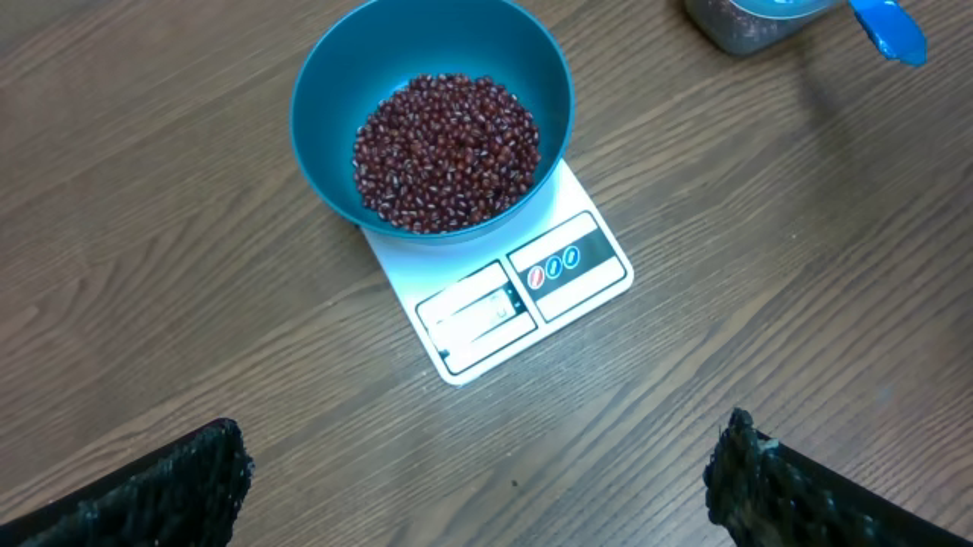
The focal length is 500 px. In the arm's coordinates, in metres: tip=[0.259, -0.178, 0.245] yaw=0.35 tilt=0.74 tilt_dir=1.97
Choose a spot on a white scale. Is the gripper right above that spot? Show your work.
White scale: pixel (494, 289)
Going straight down, the gripper lands at: (502, 428)
Error right in the picture: about -0.006 m
Error up in the picture: about 0.093 m
Picture right, in the arm's axes = (cos(yaw), sin(yaw)) = (cos(0.35), sin(0.35)) = (0.939, 0.343)
Picture up, in the arm's axes = (-sin(yaw), cos(yaw)) = (-0.343, 0.939)
Move = error right * picture right + error up * picture up = -0.006 * (0.939, 0.343) + 0.093 * (-0.343, 0.939) = (-0.038, 0.085) m
New position = tip + move = (0.259, -0.178) + (-0.038, 0.085) = (0.221, -0.093) m
Distance to move = sqrt((-0.038)^2 + 0.085^2) = 0.093 m
Lined up (within 0.02 m)? 0.093 >= 0.02, so no
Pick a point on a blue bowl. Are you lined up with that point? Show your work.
Blue bowl: pixel (397, 40)
Going straight down, the gripper lands at: (502, 428)
Error right in the picture: about -0.070 m
Error up in the picture: about 0.250 m
Picture right, in the arm's axes = (cos(yaw), sin(yaw)) = (cos(0.35), sin(0.35)) = (0.939, 0.343)
Picture up, in the arm's axes = (-sin(yaw), cos(yaw)) = (-0.343, 0.939)
Move = error right * picture right + error up * picture up = -0.070 * (0.939, 0.343) + 0.250 * (-0.343, 0.939) = (-0.151, 0.211) m
New position = tip + move = (0.259, -0.178) + (-0.151, 0.211) = (0.108, 0.033) m
Distance to move = sqrt((-0.151)^2 + 0.211^2) = 0.259 m
Lined up (within 0.02 m)? 0.259 >= 0.02, so no
